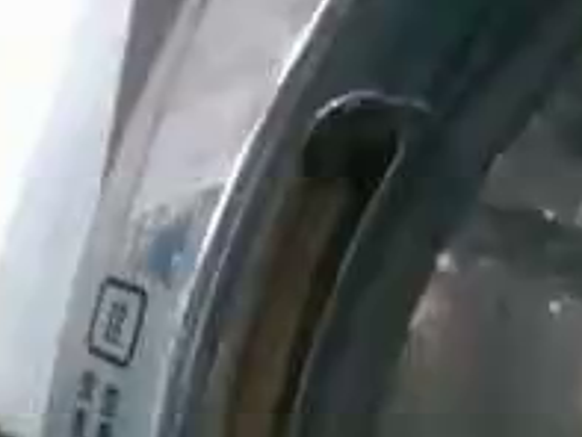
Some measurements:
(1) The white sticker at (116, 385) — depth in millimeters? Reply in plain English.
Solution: The depth is 263 mm.
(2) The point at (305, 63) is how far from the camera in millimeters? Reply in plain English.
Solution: It's roughly 252 mm from the lens.
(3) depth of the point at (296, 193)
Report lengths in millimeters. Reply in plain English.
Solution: I'd say 260 mm.
